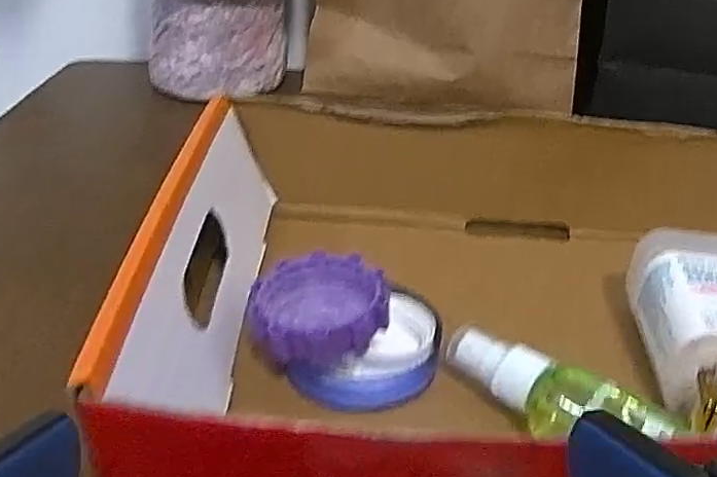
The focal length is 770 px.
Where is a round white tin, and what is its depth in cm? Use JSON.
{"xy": [385, 366], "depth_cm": 30.0}
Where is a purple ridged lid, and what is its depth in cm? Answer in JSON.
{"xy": [318, 304], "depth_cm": 29.8}
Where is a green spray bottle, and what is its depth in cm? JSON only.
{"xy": [549, 386], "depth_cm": 27.8}
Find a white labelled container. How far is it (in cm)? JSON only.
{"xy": [708, 310], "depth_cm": 29.1}
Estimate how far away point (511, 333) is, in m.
0.351
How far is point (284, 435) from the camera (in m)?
0.198
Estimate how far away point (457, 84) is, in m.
0.575
